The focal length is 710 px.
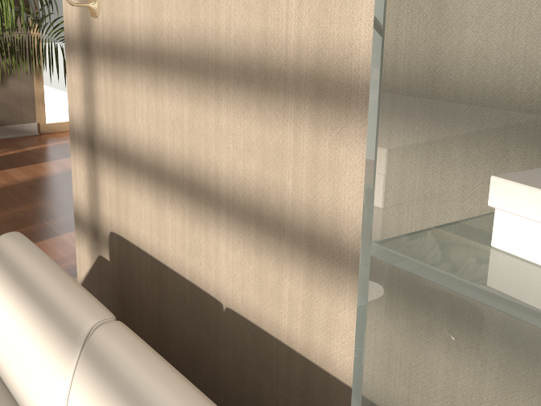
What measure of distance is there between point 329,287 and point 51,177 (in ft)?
14.6

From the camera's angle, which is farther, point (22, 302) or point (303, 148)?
point (22, 302)

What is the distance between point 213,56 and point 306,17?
0.37 metres

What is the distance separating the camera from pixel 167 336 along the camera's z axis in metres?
2.22

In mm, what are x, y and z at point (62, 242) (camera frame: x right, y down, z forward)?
(-1227, 236, 4140)

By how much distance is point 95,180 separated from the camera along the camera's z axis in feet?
8.20

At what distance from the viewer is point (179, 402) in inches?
50.3

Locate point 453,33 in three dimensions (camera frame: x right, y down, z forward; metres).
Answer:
(0.12, -0.11, 0.48)

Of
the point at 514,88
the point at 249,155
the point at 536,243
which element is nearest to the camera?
the point at 536,243

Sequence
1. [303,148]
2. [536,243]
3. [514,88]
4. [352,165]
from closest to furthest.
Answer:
[536,243]
[514,88]
[352,165]
[303,148]

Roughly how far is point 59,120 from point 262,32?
20.1 feet

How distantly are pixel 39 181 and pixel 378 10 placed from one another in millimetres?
5319

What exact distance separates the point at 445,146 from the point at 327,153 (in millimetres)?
969

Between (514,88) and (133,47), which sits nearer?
(514,88)

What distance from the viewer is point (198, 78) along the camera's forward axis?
183 centimetres

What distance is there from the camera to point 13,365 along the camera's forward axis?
183 centimetres

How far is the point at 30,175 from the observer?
5.61 m

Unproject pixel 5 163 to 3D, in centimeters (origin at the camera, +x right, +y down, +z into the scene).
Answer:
(-226, -33, 595)

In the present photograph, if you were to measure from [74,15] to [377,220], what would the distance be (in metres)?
2.19

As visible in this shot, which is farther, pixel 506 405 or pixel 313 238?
pixel 313 238

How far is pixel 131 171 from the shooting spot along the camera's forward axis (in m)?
2.24

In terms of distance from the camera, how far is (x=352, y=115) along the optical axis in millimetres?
1391

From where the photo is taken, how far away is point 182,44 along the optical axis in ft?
6.13
